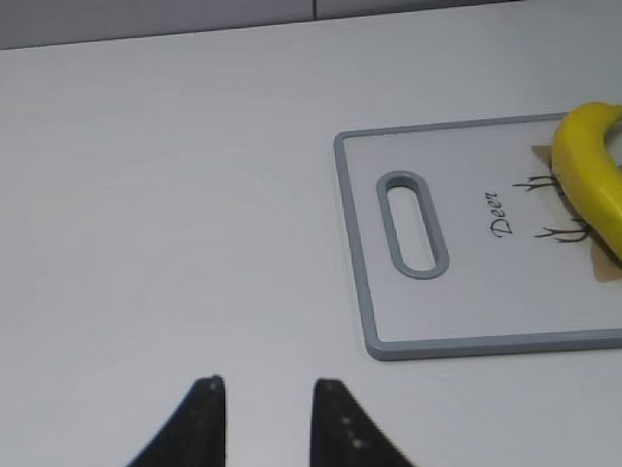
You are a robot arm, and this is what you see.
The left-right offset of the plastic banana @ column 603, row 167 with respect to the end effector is 23.9 cm to the right.
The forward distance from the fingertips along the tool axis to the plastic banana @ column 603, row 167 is 31.1 cm.
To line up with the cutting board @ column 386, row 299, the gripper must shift right.
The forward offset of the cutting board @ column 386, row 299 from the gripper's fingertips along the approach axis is 26.3 cm.
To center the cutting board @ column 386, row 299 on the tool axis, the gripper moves 8.5 cm to the right and 9.2 cm down.
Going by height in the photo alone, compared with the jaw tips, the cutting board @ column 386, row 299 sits higher.
